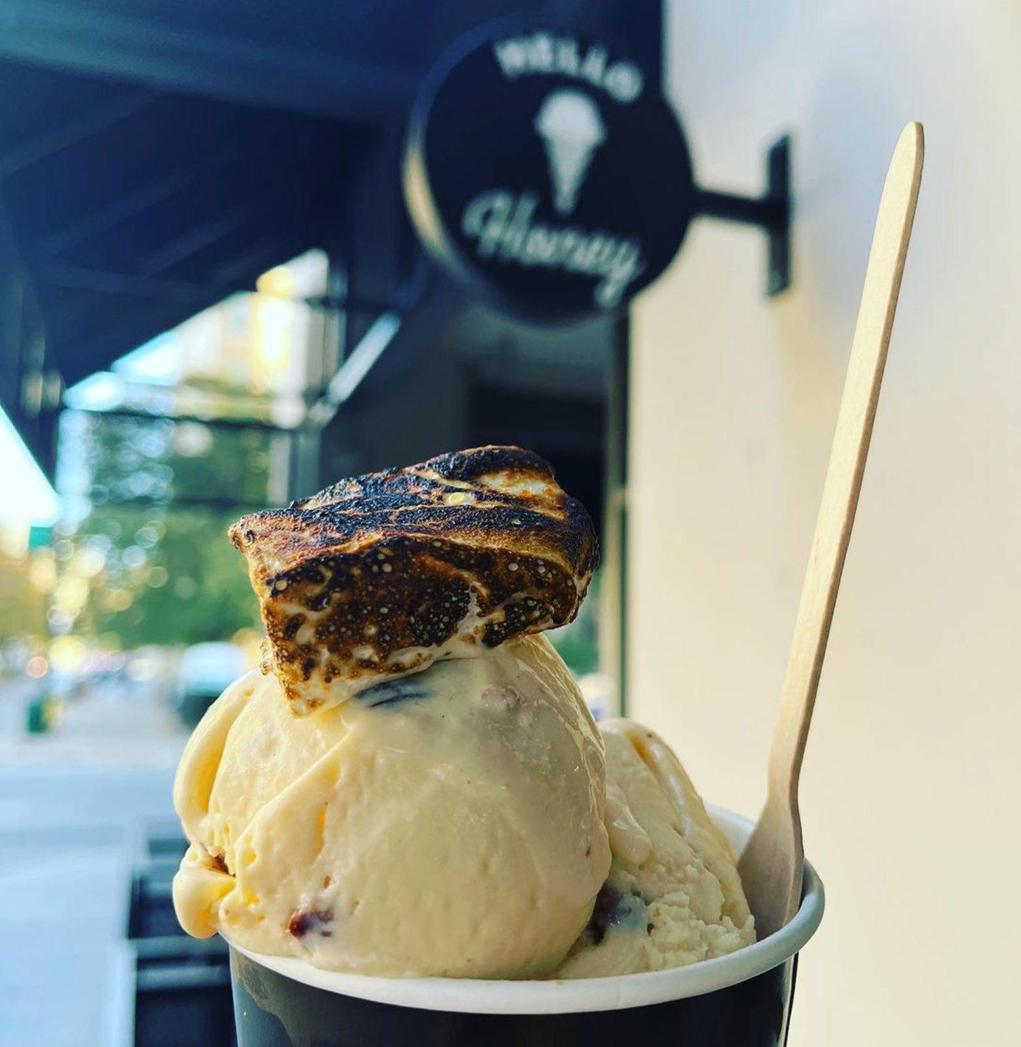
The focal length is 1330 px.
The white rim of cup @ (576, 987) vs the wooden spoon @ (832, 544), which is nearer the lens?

white rim of cup

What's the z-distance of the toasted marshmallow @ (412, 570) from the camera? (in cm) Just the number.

19.2

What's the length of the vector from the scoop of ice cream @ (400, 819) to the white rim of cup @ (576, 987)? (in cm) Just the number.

3.4

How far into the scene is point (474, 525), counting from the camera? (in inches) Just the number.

7.8

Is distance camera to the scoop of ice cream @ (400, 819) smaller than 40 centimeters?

yes

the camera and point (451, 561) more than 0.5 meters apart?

no

